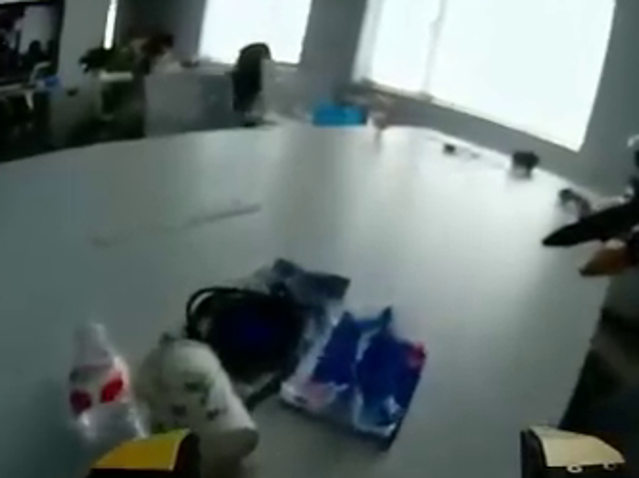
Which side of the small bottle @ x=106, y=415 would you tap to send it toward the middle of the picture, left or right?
left
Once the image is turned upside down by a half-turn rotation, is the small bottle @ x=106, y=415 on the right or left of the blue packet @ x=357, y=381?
right
